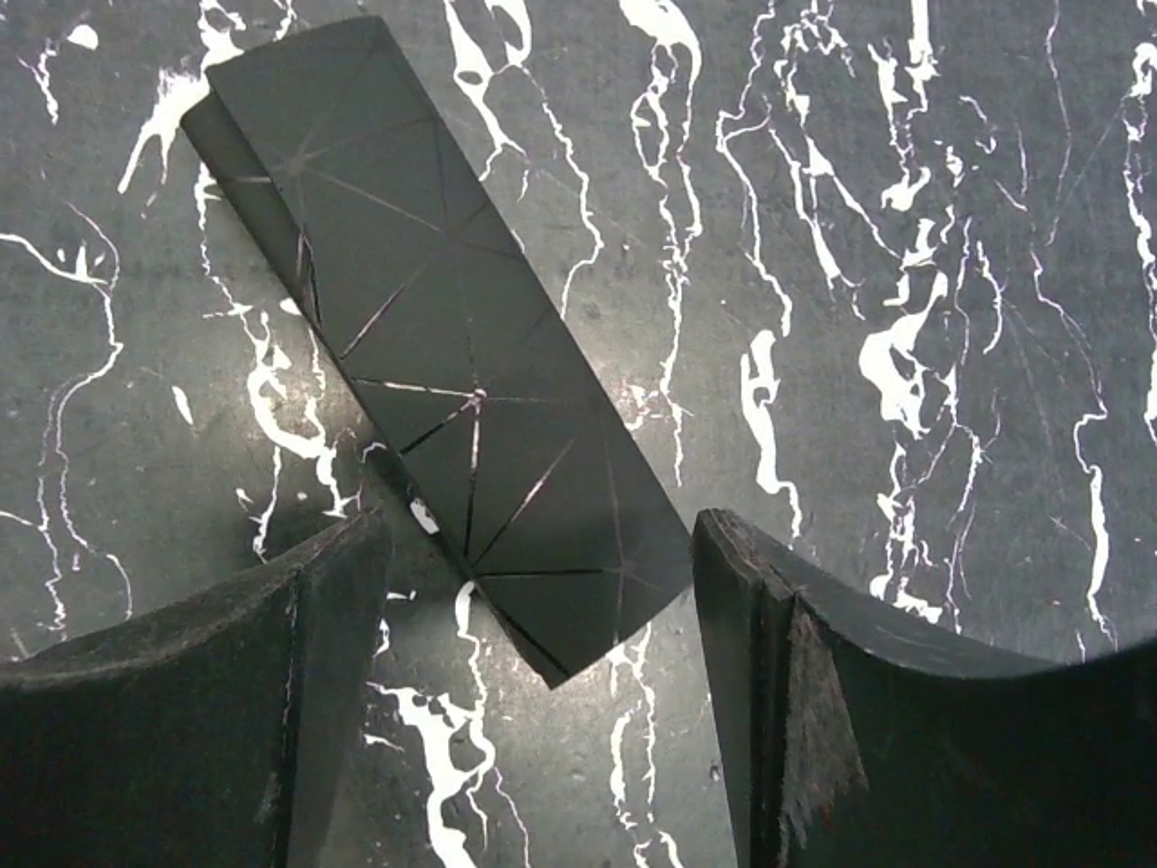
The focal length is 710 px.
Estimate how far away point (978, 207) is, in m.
0.255
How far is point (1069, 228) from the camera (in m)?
0.267
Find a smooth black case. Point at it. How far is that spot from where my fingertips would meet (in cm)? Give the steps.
Where the fingertips would meet: pixel (541, 521), depth ≈ 14.9 cm
Smooth black case: pixel (319, 134), depth ≈ 15.8 cm
Ahead = object depth - fingertip depth = 15.8 - 14.9 = 0.9 cm
Right of the fingertips ≈ -5.0 cm
Down from the fingertips ≈ -8.5 cm
Total distance = sqrt(ahead^2 + right^2 + down^2) = sqrt(0.9^2 + (-5.0)^2 + (-8.5)^2) = 9.9 cm
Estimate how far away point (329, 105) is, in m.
0.159
